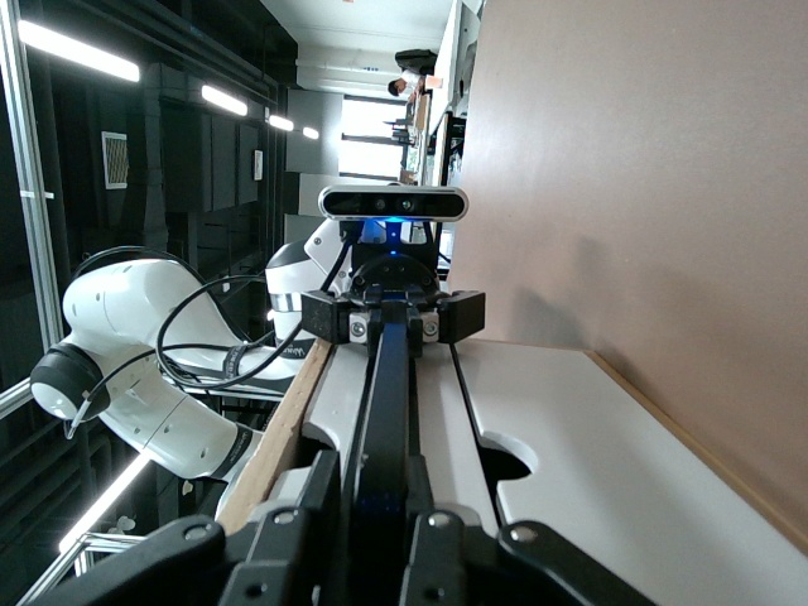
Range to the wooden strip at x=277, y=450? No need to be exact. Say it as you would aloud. seven inches
